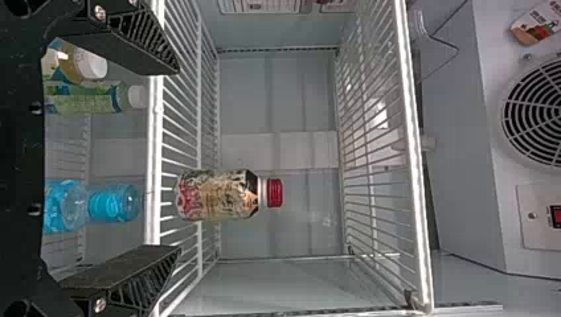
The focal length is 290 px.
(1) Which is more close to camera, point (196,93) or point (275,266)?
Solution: That would be point (196,93).
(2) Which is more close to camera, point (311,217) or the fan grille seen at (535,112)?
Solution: That would be the fan grille seen at (535,112).
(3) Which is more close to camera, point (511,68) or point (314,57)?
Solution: That would be point (511,68).
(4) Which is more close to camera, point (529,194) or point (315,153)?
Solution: That would be point (529,194).
